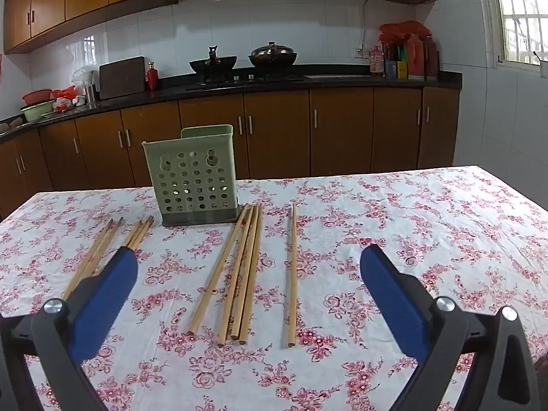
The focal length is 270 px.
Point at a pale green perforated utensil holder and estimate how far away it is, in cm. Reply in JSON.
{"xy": [191, 168], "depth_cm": 38.5}
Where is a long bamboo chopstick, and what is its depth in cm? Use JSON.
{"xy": [259, 220], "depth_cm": 41.6}
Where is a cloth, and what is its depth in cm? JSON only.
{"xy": [157, 375], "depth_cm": 18.0}
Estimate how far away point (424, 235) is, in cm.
33.0
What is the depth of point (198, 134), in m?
0.42
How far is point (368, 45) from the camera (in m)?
1.86
